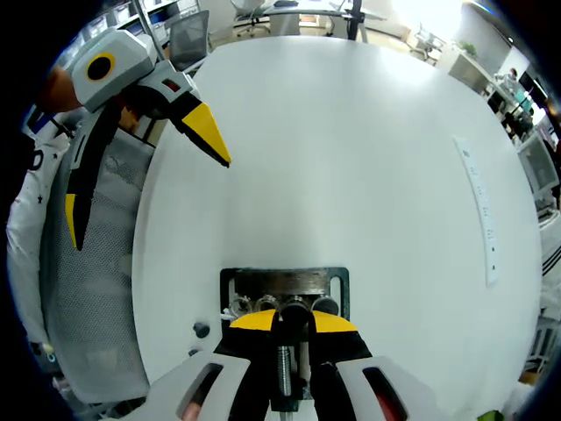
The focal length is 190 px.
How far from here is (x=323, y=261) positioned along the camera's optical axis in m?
0.195

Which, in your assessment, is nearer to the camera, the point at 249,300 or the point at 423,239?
the point at 249,300

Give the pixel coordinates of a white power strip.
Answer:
(481, 205)

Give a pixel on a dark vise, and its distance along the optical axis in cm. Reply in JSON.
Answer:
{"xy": [286, 281], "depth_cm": 14.8}

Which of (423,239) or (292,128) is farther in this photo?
(292,128)

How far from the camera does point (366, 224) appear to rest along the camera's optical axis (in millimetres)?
203

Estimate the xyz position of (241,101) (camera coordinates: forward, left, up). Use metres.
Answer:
(0.265, 0.080, 0.209)

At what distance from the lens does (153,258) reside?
200 mm

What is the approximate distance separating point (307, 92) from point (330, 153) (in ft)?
0.462

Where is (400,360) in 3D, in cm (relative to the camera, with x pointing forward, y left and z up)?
(15.6, -14.2, -17.4)

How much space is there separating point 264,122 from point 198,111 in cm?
16.8

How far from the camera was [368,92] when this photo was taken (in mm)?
268

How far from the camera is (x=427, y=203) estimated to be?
0.682ft

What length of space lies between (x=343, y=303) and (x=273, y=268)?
0.083 m

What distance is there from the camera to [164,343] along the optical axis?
170mm

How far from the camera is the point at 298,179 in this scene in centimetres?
22.0

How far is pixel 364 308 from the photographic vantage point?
0.179 m

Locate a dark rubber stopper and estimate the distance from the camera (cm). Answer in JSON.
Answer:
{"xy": [294, 309], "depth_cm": 11.9}

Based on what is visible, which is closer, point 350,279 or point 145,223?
point 350,279

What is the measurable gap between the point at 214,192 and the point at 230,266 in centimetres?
9.4
